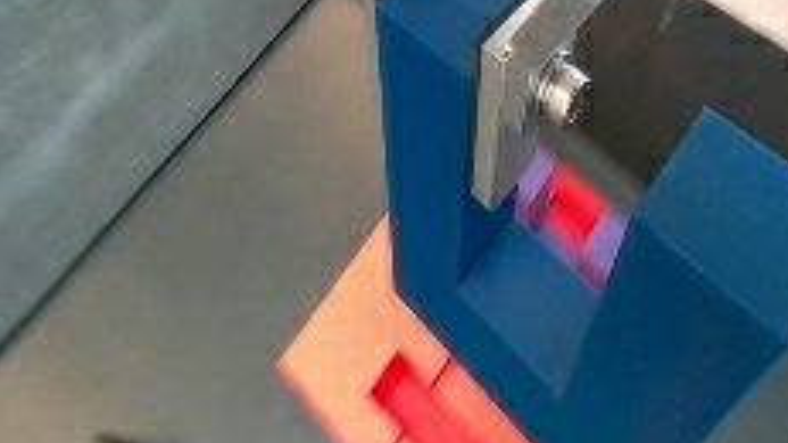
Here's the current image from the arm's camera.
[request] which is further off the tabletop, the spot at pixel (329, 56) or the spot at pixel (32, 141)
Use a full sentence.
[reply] Of the spot at pixel (329, 56) and the spot at pixel (32, 141), the spot at pixel (32, 141) is higher.
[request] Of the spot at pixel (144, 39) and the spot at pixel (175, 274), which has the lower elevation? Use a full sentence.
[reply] The one that's lower is the spot at pixel (175, 274).
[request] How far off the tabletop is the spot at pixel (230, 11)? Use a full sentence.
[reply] Measured up from the tabletop, the spot at pixel (230, 11) is at 34mm.
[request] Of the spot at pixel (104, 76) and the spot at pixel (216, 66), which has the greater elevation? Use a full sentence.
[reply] Of the spot at pixel (104, 76) and the spot at pixel (216, 66), the spot at pixel (104, 76) is higher.
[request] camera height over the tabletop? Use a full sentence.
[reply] The lens's height over the tabletop is 431mm.
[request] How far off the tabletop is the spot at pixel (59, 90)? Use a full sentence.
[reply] Relative to the tabletop, the height of the spot at pixel (59, 90) is 70mm.
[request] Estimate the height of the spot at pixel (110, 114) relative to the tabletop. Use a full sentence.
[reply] Measured up from the tabletop, the spot at pixel (110, 114) is at 44mm.
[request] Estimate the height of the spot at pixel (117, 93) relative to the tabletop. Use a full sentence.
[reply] Measured up from the tabletop, the spot at pixel (117, 93) is at 48mm.
